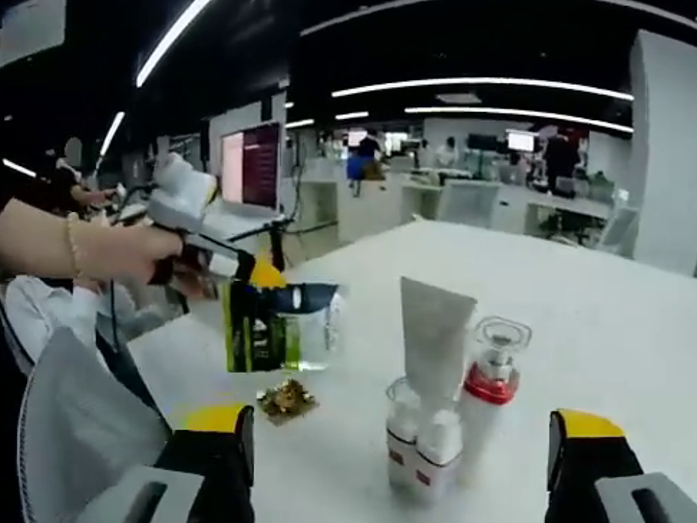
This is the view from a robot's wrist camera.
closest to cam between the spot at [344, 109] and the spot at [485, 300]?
the spot at [485, 300]
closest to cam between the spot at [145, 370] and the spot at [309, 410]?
the spot at [309, 410]
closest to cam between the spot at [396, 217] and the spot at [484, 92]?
the spot at [396, 217]
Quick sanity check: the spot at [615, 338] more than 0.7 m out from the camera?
nope
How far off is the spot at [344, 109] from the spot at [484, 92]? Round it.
approx. 2.52 m
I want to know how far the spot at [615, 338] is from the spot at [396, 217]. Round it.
approx. 2.48 m
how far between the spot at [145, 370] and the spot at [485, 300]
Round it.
approx. 0.65 m
